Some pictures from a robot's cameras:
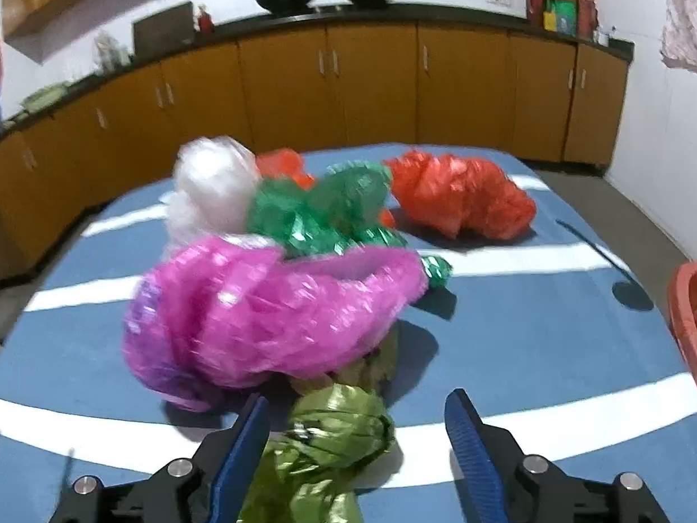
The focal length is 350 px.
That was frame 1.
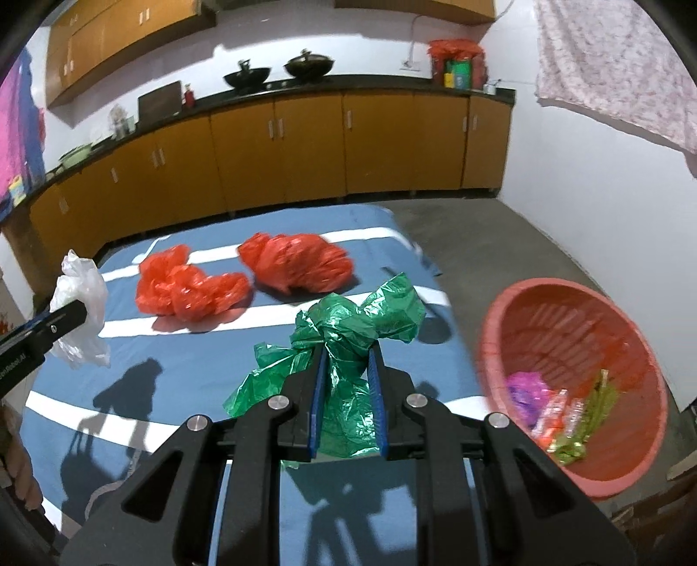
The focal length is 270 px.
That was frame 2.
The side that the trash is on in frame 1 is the left.
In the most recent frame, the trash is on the right.
